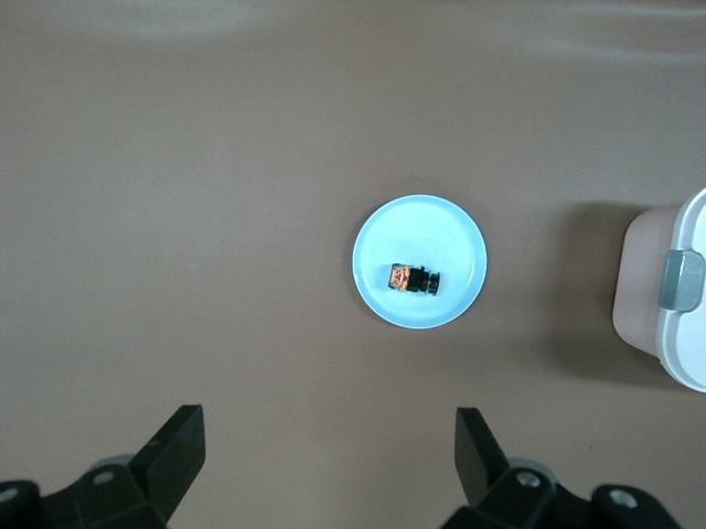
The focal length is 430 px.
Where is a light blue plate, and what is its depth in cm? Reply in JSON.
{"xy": [417, 230], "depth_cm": 60.6}
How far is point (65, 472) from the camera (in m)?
0.628
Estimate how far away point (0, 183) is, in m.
0.607
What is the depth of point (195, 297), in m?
0.614
